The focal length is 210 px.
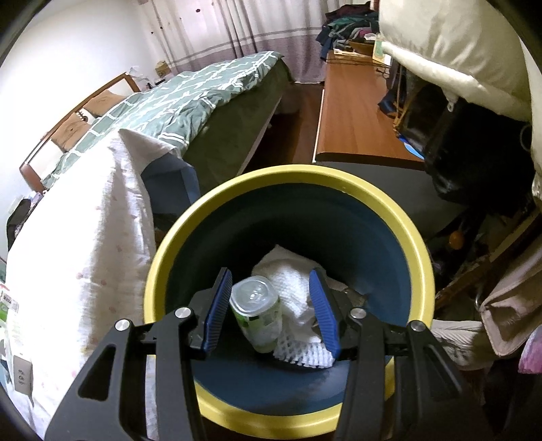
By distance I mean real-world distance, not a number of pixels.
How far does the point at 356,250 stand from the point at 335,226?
0.04 metres

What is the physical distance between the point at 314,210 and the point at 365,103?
0.53 meters

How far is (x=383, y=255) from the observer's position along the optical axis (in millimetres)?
173

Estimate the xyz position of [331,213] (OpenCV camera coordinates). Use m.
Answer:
(0.066, -0.009, 0.214)

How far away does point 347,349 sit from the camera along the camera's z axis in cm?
6.4

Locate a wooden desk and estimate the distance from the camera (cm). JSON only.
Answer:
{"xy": [356, 118], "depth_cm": 47.3}

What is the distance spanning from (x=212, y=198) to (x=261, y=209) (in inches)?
2.17

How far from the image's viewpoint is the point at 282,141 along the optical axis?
1.56 meters

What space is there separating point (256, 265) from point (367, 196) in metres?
0.15

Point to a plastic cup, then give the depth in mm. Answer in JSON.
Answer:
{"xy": [257, 311], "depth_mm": 197}

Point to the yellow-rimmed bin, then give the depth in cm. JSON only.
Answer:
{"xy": [416, 244], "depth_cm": 12.9}

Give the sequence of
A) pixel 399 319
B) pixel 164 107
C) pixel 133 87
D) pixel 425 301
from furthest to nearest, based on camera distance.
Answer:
1. pixel 133 87
2. pixel 164 107
3. pixel 399 319
4. pixel 425 301

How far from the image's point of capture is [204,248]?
0.709ft

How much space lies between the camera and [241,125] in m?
0.98

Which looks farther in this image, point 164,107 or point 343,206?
point 164,107

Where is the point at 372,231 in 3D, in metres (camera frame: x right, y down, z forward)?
(0.099, 0.009, 0.183)

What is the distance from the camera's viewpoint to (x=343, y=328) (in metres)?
0.07

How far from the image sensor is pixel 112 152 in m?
0.25

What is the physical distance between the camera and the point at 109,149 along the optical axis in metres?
0.25

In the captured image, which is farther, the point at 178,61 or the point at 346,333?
the point at 178,61

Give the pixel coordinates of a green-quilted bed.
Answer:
(190, 98)
